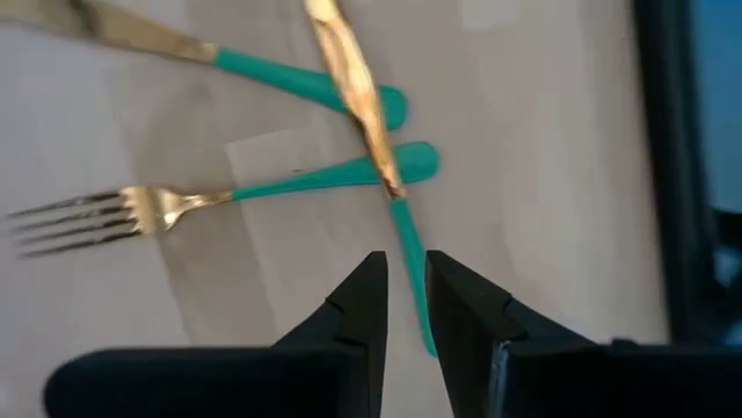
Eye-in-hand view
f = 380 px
> Is the gap between the fingertips and the gold fork seen at column 116, row 211 smaller than 200mm? (yes/no)
yes
